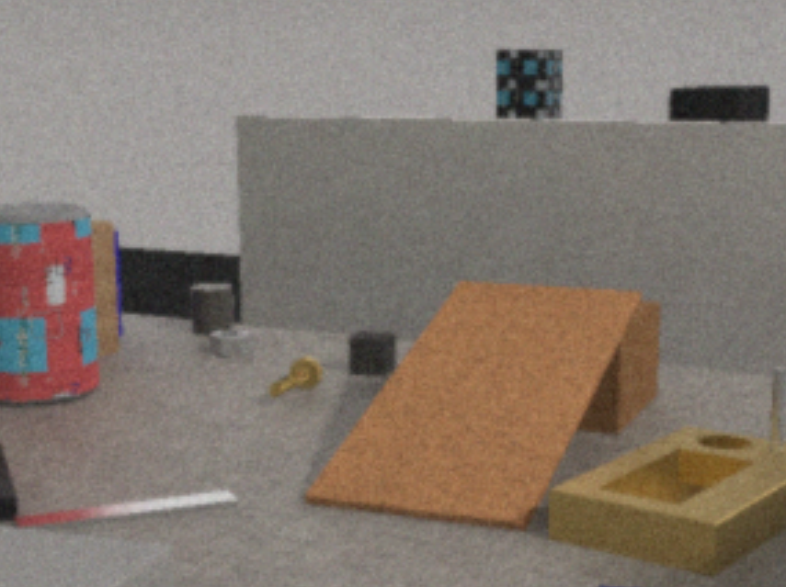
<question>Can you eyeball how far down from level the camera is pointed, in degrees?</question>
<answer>Approximately 10°.</answer>
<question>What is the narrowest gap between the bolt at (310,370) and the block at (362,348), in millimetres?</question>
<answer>Approximately 41 millimeters.</answer>
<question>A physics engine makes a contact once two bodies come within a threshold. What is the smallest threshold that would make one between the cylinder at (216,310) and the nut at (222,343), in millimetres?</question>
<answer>Approximately 52 millimeters.</answer>
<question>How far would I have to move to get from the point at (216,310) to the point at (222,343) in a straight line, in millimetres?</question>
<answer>Approximately 78 millimeters.</answer>
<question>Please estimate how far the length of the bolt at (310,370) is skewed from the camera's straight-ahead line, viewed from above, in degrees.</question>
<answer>Approximately 19°.</answer>
